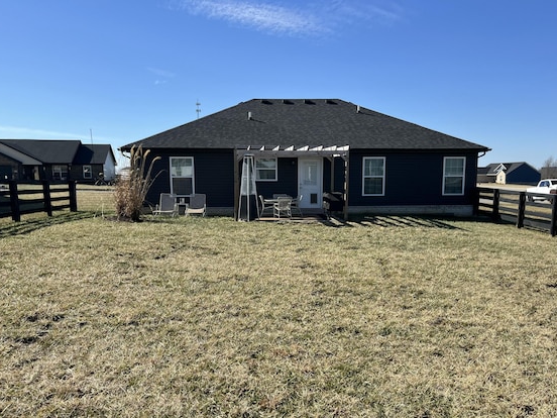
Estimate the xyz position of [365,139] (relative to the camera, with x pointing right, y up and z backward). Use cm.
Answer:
(373, 295, -1450)

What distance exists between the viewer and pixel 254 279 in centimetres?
555

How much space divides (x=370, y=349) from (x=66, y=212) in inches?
521

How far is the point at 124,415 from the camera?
2.56 m

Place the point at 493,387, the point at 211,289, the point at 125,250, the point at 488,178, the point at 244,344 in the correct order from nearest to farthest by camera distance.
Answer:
the point at 493,387
the point at 244,344
the point at 211,289
the point at 125,250
the point at 488,178

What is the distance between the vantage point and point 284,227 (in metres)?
10.5

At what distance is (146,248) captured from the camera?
748 cm

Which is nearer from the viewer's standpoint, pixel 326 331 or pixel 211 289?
pixel 326 331

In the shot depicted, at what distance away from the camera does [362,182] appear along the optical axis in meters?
14.1

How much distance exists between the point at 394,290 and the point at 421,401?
2.49m

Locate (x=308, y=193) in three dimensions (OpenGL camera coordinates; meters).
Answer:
(1.27, 0.67, -14.47)

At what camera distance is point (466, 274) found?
588cm

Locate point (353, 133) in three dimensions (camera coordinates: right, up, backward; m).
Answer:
(3.35, 3.34, -15.15)

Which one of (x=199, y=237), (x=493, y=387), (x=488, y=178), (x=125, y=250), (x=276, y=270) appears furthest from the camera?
(x=488, y=178)

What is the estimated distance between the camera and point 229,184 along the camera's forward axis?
550 inches

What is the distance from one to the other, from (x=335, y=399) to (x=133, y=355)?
76.0 inches

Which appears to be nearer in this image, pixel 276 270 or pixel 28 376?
pixel 28 376

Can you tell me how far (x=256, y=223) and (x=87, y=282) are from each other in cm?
641

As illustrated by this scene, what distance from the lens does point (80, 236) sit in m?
8.52

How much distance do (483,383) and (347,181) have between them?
9171mm

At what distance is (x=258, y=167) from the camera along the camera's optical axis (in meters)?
14.3

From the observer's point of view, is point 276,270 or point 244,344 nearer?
point 244,344

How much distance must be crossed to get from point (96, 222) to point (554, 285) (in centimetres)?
1125
